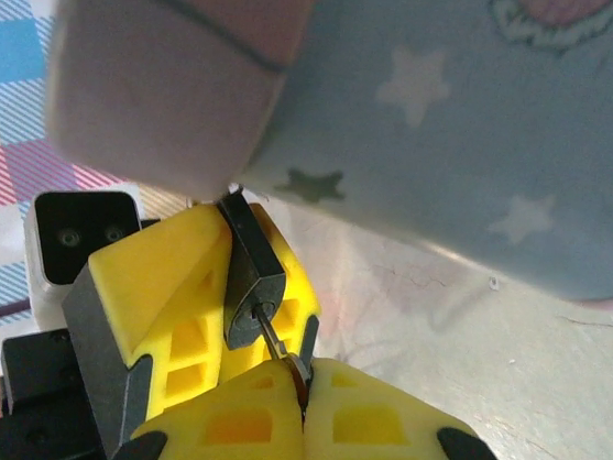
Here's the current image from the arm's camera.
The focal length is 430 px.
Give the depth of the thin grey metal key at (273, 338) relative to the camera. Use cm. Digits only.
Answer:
10.1
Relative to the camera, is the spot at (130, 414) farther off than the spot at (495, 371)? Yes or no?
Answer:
no
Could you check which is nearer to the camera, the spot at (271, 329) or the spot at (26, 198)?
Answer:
spot at (271, 329)
